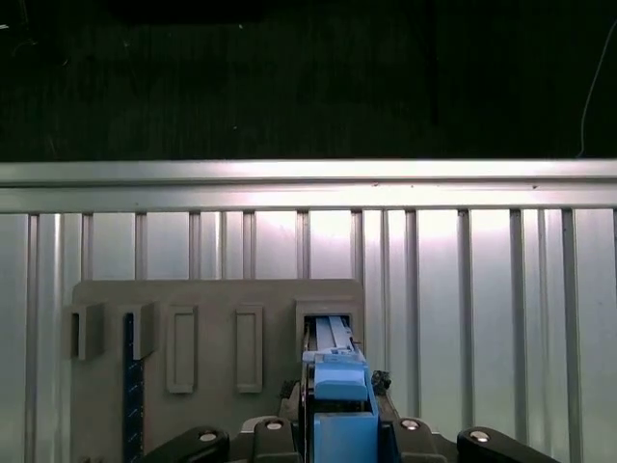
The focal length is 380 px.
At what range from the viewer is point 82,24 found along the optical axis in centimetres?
109.3

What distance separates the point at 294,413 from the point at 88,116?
47.74 inches

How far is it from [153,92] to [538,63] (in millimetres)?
1128

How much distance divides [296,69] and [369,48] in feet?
0.733

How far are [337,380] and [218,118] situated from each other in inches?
41.87

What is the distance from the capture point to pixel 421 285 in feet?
0.926

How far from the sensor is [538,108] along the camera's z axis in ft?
3.629

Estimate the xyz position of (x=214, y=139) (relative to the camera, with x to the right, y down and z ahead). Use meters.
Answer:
(-0.262, -0.276, 1.078)

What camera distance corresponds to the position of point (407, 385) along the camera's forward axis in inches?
10.99

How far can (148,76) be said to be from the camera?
109.2 centimetres

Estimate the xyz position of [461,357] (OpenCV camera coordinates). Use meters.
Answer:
(0.114, 0.089, 0.281)

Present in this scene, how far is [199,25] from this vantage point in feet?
3.616

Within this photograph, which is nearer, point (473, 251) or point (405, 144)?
point (473, 251)

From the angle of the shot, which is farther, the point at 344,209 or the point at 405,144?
the point at 405,144

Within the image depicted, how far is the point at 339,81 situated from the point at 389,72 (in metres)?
0.148

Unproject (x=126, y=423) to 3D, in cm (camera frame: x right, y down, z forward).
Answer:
(-11.9, 12.4, 25.0)

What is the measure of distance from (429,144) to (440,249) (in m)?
0.881

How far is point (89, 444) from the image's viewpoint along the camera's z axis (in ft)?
0.871

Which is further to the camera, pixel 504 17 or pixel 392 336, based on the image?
pixel 504 17

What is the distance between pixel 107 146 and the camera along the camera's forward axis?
1.076 meters

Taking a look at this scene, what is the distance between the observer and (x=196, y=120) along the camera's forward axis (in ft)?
3.556
